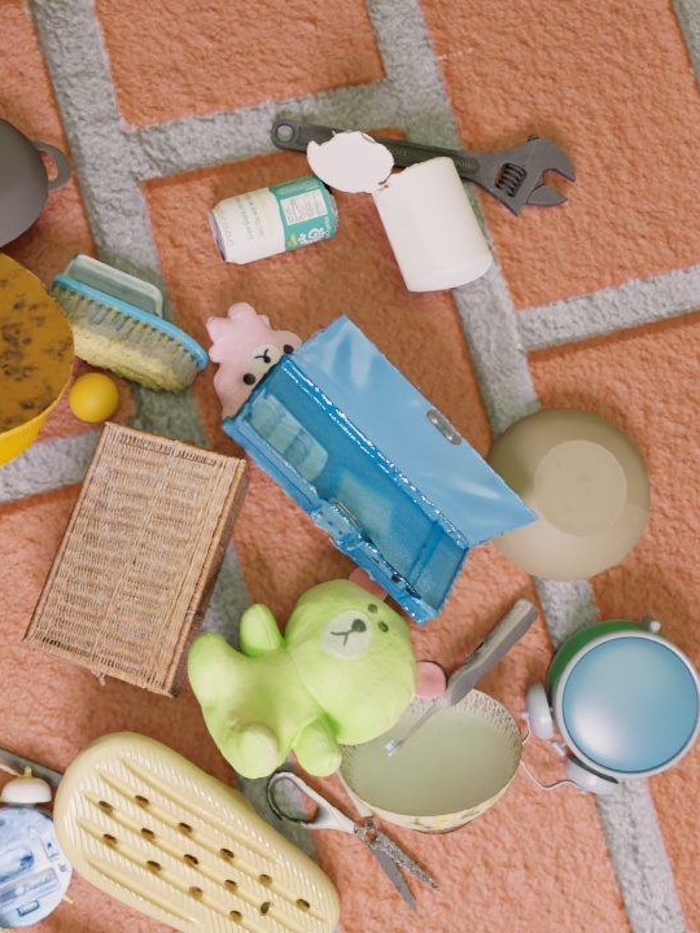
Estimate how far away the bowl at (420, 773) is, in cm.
94.3
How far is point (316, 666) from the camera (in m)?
0.872
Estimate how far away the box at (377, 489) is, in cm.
92.4
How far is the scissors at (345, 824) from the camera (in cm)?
96.7
